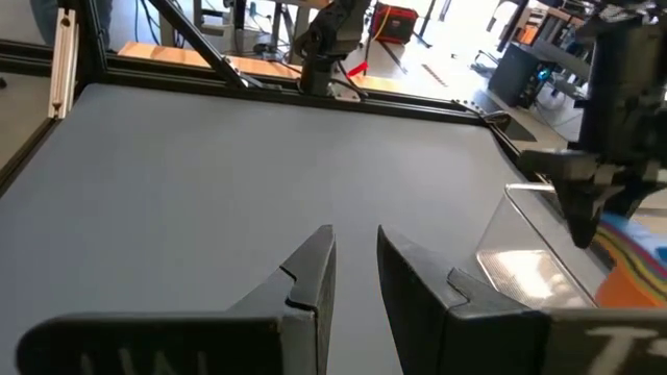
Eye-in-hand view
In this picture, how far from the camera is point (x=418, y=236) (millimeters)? Roughly 432 mm from the viewpoint.
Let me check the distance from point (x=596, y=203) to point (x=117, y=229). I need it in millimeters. Approximately 468 mm.
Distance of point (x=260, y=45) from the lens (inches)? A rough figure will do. About 118 in.
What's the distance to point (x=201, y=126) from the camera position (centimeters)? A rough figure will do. Around 52 cm.
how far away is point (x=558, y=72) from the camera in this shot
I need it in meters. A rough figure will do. Maybe 3.58 m.
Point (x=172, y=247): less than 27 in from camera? Yep.
